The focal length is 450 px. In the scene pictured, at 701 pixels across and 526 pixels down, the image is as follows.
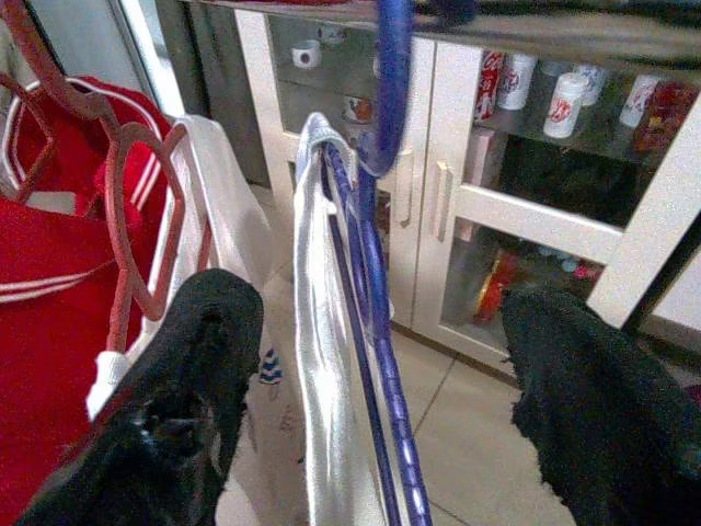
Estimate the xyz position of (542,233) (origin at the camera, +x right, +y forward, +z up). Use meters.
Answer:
(0.311, 0.713, 0.036)

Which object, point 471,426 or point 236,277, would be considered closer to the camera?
point 236,277

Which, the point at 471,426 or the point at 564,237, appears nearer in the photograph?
the point at 564,237

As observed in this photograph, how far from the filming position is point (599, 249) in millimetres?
669

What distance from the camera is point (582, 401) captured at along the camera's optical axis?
74 millimetres

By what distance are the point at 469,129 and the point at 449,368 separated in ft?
1.93

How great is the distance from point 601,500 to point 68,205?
0.35 m

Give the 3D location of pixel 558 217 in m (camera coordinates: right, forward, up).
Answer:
(0.323, 0.686, 0.060)

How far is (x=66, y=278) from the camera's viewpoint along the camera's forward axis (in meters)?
0.23

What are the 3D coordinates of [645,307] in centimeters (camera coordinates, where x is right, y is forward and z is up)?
(49.0, 73.0, -8.5)

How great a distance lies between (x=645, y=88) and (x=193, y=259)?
627 mm

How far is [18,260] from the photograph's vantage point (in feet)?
0.70

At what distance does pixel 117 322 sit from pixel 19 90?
0.18m

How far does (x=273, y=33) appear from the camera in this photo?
757 millimetres

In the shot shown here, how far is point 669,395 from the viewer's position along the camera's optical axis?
0.206 feet

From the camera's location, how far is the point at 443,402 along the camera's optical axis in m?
0.98

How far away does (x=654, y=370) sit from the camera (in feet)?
0.22

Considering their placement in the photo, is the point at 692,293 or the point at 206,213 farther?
the point at 692,293

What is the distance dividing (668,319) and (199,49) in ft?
4.08

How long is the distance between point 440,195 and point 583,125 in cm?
23.0

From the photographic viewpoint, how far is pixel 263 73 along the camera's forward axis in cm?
80.8

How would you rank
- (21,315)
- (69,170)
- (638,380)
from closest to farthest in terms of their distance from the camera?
1. (638,380)
2. (21,315)
3. (69,170)

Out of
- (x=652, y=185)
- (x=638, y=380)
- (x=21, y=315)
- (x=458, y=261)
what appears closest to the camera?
(x=638, y=380)
